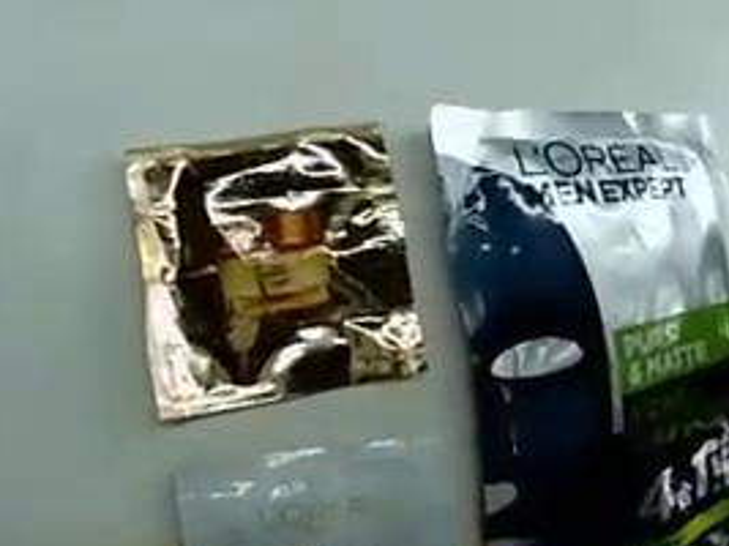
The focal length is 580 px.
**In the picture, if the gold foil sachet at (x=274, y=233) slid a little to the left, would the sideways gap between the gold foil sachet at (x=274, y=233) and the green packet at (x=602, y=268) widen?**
yes

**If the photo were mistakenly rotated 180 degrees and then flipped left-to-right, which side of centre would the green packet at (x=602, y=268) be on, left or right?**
right

